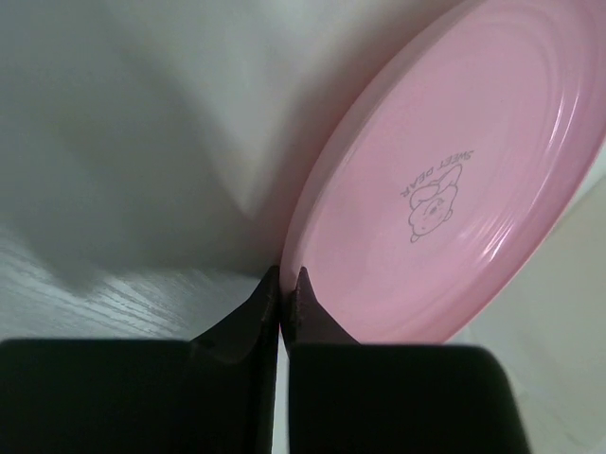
proximity winner point column 276, row 304 vs point column 426, row 245	Point column 276, row 304.
point column 502, row 287 depth	0.249 m.
point column 8, row 244 vs point column 564, row 238 nearer	Point column 8, row 244.
point column 158, row 29 camera range	0.083 m.
depth to point column 439, row 293	0.240 m.
measured distance point column 502, row 287 to point column 276, row 304	0.204 m.
point column 8, row 244–point column 426, row 245 distance	0.179 m.
real distance point column 158, row 29 to point column 439, row 293	0.216 m.
